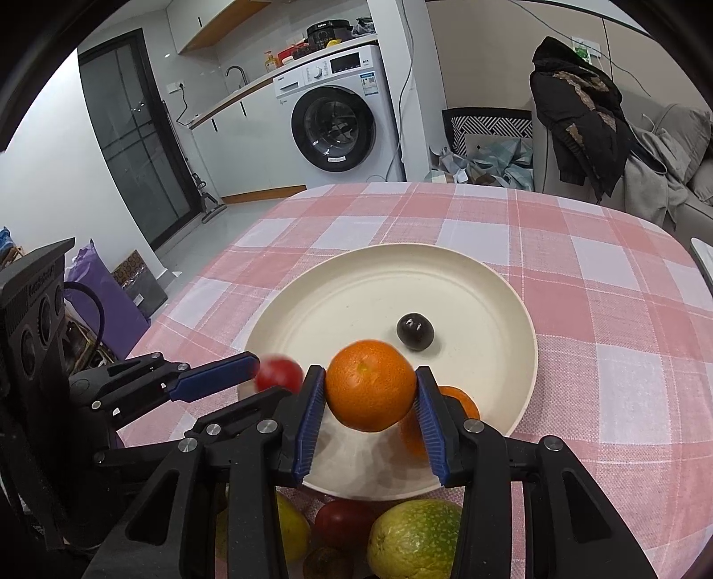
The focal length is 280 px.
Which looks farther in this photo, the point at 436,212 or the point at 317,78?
the point at 317,78

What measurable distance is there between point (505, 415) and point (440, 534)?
2.81 inches

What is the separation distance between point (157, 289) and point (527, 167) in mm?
2176

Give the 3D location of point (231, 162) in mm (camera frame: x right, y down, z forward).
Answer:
(-1055, -1121, 1695)

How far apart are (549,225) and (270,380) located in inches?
12.45

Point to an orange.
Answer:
[470,405]

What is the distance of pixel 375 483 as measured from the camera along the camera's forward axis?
11.9 cm

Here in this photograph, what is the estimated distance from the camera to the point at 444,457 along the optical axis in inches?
2.71

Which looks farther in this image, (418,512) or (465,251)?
(465,251)

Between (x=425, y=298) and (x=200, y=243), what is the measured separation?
1969 mm

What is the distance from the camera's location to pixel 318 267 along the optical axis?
0.765 feet

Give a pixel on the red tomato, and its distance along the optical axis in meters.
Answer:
(279, 375), 0.145 meters

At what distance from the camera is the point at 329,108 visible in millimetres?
1189

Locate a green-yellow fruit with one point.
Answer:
(415,537)

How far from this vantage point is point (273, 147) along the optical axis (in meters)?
1.46

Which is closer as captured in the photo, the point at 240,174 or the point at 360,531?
the point at 360,531

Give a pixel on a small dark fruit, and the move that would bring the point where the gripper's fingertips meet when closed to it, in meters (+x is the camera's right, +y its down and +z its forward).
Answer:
(415,331), offset (0.028, -0.022, 0.042)

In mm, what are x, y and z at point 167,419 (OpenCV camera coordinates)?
(-181, 100, 180)

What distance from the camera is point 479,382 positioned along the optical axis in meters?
0.15

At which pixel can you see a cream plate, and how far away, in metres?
(490, 285), 0.185 metres

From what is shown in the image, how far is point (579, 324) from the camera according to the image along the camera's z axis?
0.541 ft

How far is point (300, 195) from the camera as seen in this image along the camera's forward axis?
0.46 metres

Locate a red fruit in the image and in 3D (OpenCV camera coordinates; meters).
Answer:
[346,519], at (-0.010, 0.096, 0.097)
